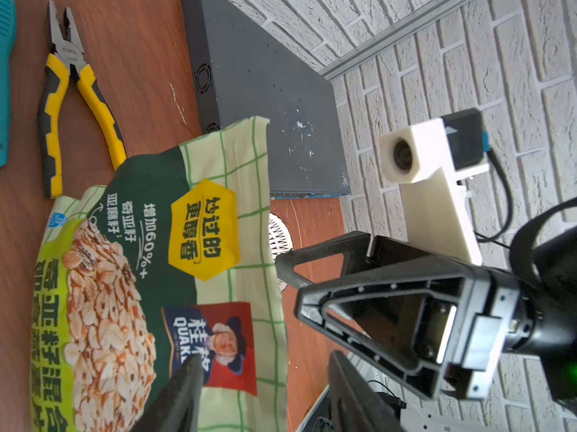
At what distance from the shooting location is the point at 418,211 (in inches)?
6.98

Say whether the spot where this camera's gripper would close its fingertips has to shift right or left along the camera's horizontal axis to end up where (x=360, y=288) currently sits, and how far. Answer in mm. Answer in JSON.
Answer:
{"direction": "right", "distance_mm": 46}

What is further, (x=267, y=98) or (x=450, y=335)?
(x=267, y=98)

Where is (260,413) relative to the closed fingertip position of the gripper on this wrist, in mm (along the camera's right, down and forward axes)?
(-4, 30, 12)

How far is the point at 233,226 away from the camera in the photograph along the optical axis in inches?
4.63

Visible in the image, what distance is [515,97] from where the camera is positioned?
0.560m

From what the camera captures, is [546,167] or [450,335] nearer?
[450,335]

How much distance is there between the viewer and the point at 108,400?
121 mm

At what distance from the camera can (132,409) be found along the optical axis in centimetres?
11.9

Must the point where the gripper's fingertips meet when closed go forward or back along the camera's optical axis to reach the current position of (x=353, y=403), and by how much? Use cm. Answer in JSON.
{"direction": "back", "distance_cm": 2.2}

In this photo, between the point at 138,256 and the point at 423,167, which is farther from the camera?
the point at 423,167

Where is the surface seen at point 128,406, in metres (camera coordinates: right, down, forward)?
(-0.085, 0.095, 0.119)

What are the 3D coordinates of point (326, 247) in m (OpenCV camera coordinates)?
(0.030, 0.024, 0.198)

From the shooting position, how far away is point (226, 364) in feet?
0.367

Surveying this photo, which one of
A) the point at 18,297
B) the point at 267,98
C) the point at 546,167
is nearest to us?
the point at 18,297

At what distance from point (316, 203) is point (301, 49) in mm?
371

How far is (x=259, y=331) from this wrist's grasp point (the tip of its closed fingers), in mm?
16

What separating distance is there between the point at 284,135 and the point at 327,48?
35.8cm

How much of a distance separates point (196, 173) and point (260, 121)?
0.045 m

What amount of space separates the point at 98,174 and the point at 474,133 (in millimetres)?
317

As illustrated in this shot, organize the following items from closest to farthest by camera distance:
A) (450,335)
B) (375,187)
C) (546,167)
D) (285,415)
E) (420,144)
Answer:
1. (285,415)
2. (450,335)
3. (420,144)
4. (546,167)
5. (375,187)

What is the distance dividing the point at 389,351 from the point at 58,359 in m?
0.193

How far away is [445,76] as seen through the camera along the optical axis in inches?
24.21

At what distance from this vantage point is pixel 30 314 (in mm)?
179

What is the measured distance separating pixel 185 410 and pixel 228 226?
70 millimetres

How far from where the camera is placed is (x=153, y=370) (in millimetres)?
119

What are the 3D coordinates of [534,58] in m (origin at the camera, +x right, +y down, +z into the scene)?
(0.491, -0.296, 0.543)
